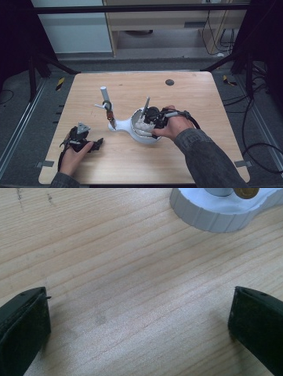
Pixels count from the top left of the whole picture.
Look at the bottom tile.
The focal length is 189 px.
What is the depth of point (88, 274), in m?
0.11
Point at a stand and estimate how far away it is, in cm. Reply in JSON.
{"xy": [221, 209], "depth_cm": 11.2}
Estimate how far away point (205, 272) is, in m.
0.11
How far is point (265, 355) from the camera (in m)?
0.07
